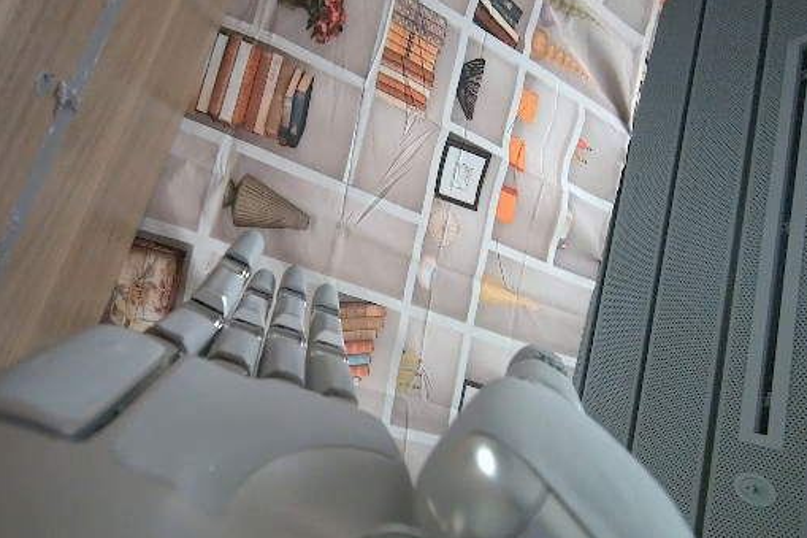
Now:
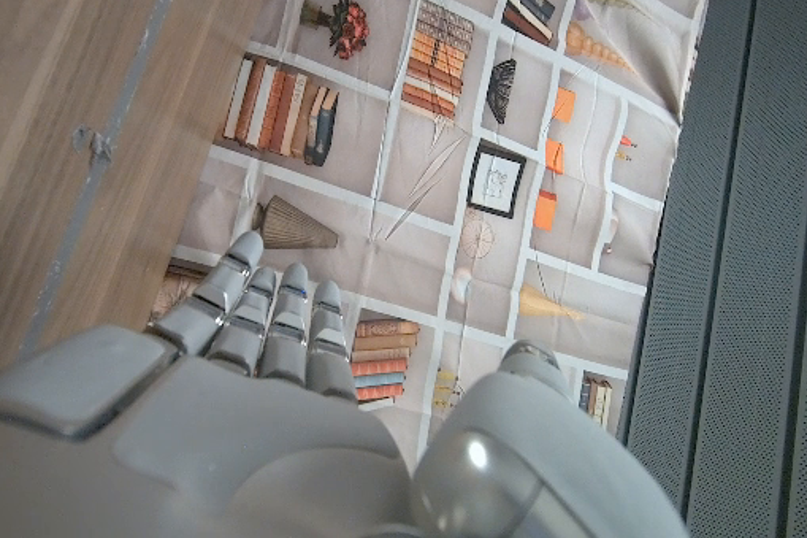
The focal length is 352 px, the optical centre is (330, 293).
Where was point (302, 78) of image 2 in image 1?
[277, 58]
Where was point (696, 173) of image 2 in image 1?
[645, 183]
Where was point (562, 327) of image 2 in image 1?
[518, 316]
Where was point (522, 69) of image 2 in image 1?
[490, 68]
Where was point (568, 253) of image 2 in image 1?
[526, 246]
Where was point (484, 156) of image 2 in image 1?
[452, 149]
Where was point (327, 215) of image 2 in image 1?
[300, 196]
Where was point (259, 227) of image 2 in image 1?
[230, 205]
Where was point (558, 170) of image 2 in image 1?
[520, 167]
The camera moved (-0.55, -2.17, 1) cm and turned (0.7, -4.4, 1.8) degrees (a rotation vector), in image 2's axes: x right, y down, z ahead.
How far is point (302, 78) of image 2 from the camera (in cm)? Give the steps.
Match in image 1: (277, 58)
Lens distortion: small, but non-square pixels can throw off triangulation
Estimated depth ~ 57.0 cm
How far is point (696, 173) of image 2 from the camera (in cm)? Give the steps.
Match in image 1: (645, 183)
Lens distortion: small, but non-square pixels can throw off triangulation
Estimated depth ~ 133.3 cm
